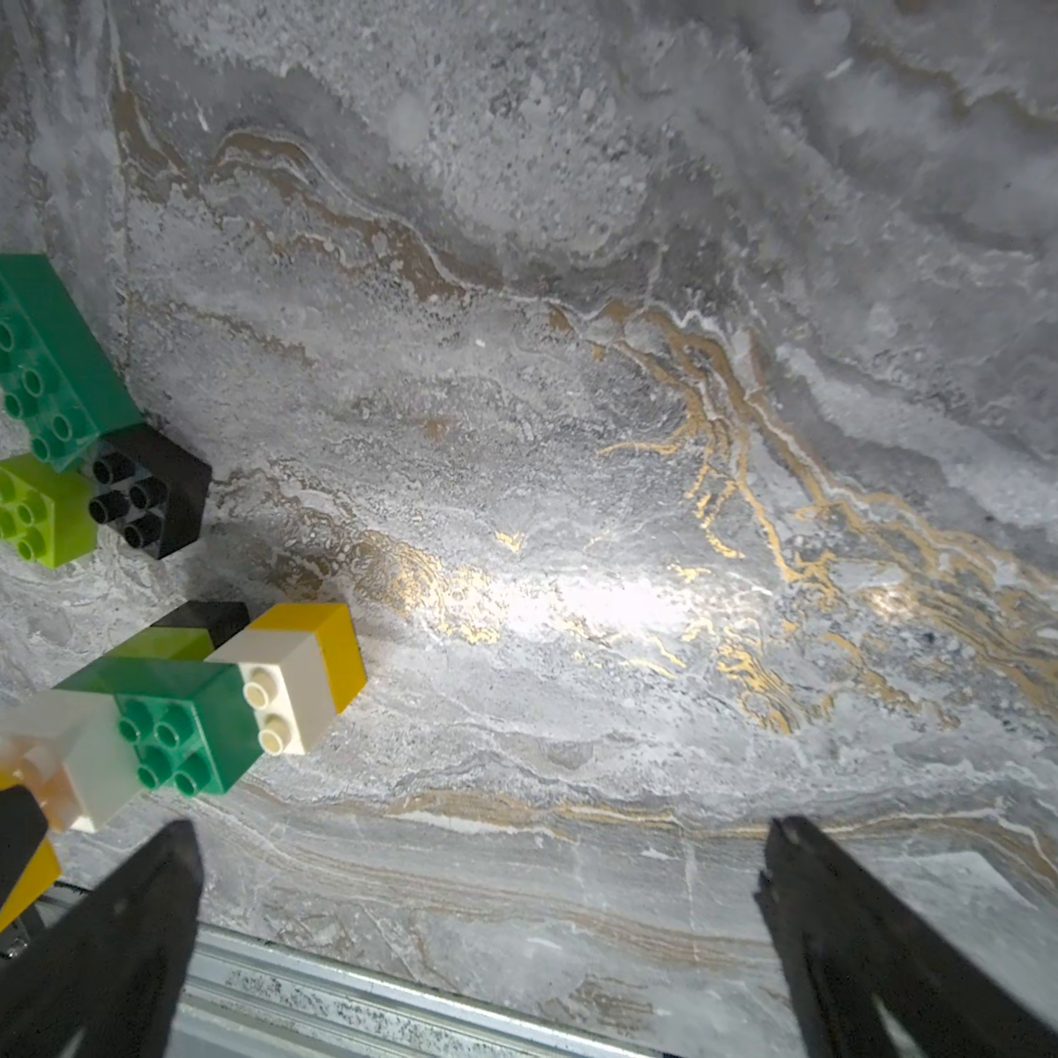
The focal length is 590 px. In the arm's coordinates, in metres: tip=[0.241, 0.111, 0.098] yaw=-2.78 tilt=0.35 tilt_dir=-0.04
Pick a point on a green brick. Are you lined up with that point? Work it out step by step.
Green brick: pixel (15, 310)
Where the gripper would land: (594, 596)
Error right in the picture ≈ -0.197 m
Error up in the picture ≈ 0.075 m
Picture right, in the arm's axes = (cos(yaw), sin(yaw)) = (cos(-2.78), sin(-2.78)) = (-0.935, -0.354)
Picture up, in the arm's axes = (-sin(yaw), cos(yaw)) = (0.354, -0.935)
Move = error right × picture right + error up × picture up = -0.197 × (-0.935, -0.354) + 0.075 × (0.354, -0.935) = (0.211, 0.000) m
Goal = tip + move = (0.241, 0.111) + (0.211, 0.000) = (0.452, 0.111) m
Distance to move = √(0.211² + 0.000²) = 0.211 m
Lined up (within 0.02 m)? 0.211 ≥ 0.02, so no
